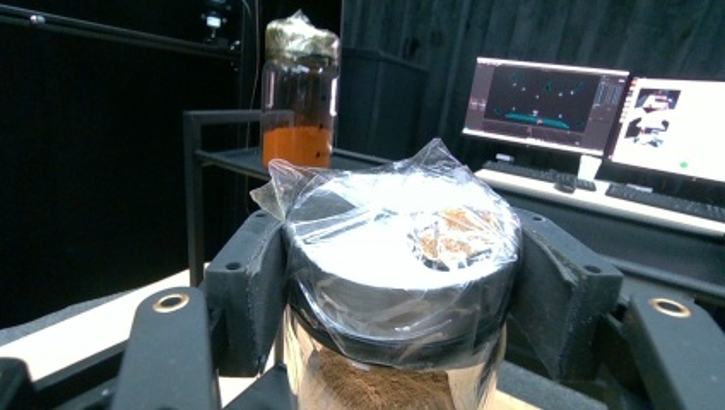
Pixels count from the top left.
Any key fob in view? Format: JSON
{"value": false}
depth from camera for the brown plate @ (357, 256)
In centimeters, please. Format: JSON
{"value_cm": null}
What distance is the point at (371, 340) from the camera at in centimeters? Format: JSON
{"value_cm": 7.5}
